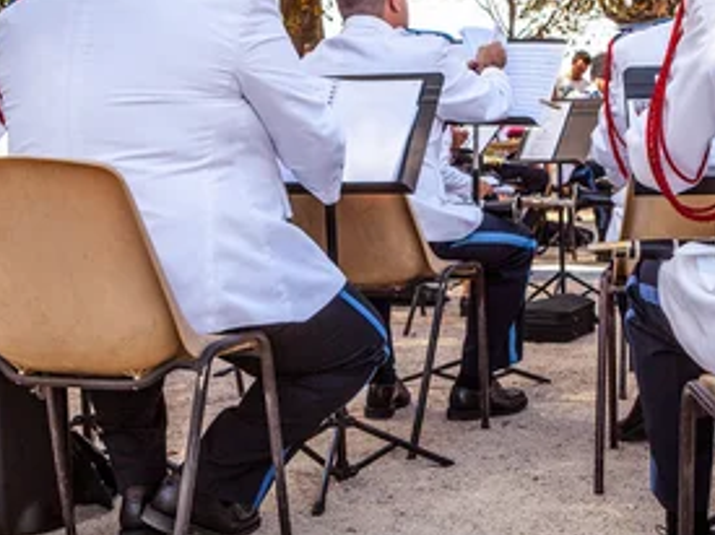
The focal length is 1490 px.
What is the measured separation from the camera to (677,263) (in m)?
3.18

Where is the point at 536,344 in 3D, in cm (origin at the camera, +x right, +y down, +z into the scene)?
(94, 40, 776)

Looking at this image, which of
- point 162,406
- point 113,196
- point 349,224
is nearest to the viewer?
point 113,196

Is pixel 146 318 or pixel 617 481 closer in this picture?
pixel 146 318

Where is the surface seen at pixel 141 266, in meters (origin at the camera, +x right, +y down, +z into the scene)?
(-0.49, 0.00, 3.44)

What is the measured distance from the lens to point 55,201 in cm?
340

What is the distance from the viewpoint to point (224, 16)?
376 centimetres

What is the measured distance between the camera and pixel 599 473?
4681mm

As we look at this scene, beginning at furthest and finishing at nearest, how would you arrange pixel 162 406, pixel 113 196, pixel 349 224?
1. pixel 349 224
2. pixel 162 406
3. pixel 113 196

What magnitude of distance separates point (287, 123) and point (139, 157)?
39 cm

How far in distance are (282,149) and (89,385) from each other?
2.65ft

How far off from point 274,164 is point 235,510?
0.96 metres

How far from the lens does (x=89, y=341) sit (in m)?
3.51

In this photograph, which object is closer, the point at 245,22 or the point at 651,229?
the point at 245,22

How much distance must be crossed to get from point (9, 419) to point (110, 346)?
679 millimetres

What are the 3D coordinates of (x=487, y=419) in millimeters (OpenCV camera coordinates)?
(500, 583, 5749)

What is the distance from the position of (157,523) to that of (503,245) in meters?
2.27

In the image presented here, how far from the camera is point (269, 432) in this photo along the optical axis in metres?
3.97

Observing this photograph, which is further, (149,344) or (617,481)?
(617,481)

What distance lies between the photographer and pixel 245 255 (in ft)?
12.4

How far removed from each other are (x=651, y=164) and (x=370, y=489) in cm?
200

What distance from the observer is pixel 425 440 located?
18.2ft

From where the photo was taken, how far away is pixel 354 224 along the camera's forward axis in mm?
5113
